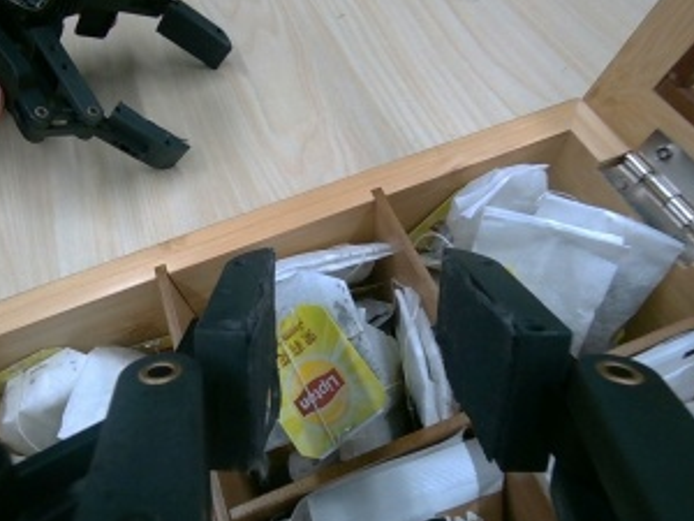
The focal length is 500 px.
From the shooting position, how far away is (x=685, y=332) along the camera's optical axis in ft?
0.43

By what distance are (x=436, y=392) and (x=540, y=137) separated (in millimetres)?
90

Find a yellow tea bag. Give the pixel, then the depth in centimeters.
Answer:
(327,383), 12.3 centimeters

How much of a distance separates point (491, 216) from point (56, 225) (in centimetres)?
21.3

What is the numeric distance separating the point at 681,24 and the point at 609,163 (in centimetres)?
4.1

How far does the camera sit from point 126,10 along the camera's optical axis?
26.6 cm

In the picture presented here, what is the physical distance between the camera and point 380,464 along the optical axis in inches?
4.92

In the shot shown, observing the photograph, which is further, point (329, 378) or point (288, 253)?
point (288, 253)

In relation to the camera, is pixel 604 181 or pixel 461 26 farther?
pixel 461 26

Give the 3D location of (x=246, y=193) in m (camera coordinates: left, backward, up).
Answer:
(0.052, -0.254, 0.034)

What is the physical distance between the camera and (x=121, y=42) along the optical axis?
0.32 m

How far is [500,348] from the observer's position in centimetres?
7.7

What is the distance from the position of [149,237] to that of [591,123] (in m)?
0.19

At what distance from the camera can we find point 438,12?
12.65 inches

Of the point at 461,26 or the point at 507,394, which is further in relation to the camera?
the point at 461,26

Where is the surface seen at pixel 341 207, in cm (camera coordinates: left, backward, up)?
(0.2, -15.5, 1.6)

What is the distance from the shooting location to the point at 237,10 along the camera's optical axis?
1.089ft

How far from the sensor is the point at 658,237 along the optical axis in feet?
0.48
